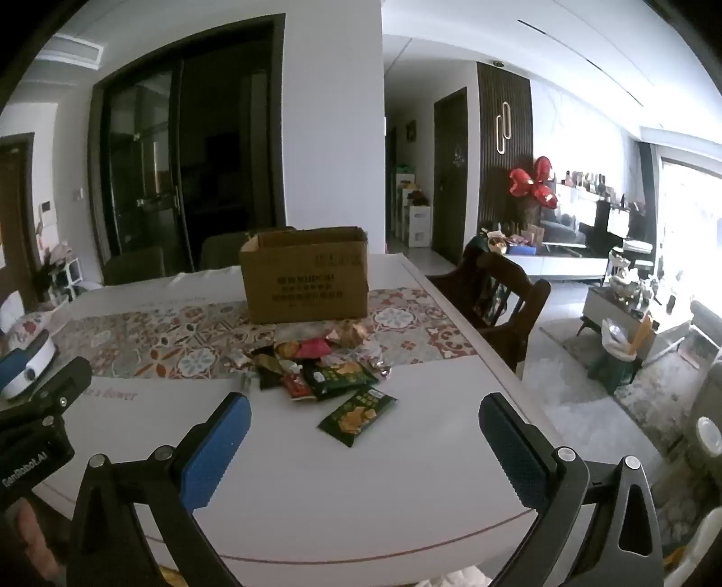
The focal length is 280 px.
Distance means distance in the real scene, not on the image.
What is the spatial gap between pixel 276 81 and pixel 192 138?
672 mm

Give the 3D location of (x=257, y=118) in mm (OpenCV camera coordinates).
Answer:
(-676, -1204, 1347)

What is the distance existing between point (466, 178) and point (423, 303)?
264.5 centimetres

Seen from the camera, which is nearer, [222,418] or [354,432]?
[222,418]

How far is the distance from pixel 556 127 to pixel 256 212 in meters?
3.212

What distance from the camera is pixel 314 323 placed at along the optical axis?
523mm

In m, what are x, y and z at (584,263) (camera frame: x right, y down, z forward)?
(2.526, -0.542, 2.456)

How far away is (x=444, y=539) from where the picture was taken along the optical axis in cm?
17.8

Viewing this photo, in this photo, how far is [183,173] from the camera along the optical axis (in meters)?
1.391

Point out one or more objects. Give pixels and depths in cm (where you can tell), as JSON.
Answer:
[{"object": "window", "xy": [690, 234]}, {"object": "cardboard box", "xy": [307, 280], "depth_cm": 48.9}]

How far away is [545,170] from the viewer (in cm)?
217.8

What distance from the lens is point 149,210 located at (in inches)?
55.93

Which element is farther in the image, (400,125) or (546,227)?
(400,125)

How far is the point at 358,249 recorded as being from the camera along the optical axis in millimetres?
472

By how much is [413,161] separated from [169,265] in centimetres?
377.9

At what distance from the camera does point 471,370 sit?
393 mm

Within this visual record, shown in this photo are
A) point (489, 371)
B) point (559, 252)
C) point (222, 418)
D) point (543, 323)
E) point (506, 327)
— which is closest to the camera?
point (222, 418)

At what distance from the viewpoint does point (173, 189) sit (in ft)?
4.563
